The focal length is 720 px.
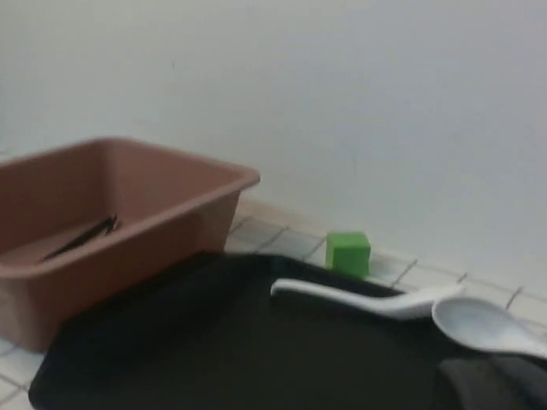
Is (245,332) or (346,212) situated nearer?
(245,332)

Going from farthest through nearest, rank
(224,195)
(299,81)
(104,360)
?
(299,81) > (224,195) > (104,360)

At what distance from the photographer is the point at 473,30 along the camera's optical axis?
0.641 meters

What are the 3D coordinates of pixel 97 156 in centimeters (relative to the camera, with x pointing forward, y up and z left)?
(79.6, 5.6, 19.8)

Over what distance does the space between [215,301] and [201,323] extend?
0.037 metres

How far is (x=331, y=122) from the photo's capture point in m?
0.740

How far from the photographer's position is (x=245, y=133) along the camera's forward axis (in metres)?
0.805

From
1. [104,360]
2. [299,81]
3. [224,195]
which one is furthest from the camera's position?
[299,81]

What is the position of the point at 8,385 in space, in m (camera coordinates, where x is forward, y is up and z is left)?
(0.511, -0.134, 0.196)

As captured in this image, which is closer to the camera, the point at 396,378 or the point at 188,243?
the point at 396,378

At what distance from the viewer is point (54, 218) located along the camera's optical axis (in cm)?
75.4

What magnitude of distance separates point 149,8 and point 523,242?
476 millimetres

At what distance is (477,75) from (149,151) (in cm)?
33.3

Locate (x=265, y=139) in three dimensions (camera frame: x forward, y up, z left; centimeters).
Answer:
(79.2, 7.2, 0.9)

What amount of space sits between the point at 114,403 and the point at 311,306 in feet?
0.684

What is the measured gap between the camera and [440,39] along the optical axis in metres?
0.658

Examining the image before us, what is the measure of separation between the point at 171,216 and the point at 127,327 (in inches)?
3.94

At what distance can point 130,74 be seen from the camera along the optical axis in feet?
2.871

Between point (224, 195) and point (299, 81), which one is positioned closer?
point (224, 195)

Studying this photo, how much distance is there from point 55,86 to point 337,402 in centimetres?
63.6

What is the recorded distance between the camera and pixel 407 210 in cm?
72.3

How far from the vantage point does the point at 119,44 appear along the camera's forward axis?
2.852ft

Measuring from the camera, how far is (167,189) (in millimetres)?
761
